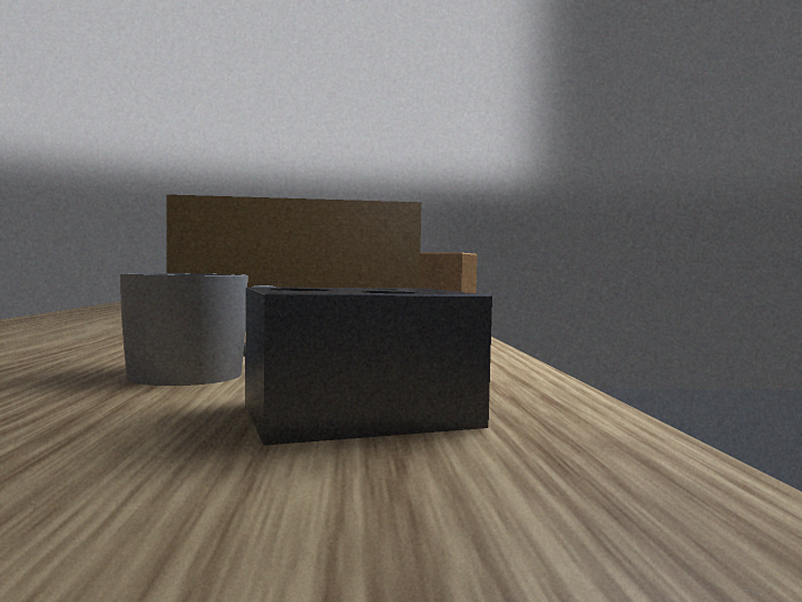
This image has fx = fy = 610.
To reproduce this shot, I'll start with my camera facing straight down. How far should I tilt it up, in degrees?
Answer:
87
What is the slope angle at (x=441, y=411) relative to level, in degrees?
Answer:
90
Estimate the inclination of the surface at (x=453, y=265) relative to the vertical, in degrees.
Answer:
0
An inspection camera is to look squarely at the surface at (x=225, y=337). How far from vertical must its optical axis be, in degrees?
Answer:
86
